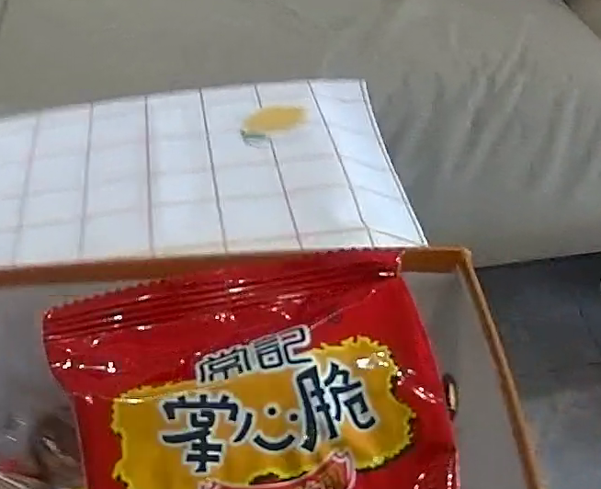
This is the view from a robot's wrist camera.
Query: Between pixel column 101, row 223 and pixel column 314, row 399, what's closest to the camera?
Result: pixel column 314, row 399
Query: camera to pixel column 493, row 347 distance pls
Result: roughly 10.2 inches
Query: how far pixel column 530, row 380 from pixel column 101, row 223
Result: roughly 24.1 inches
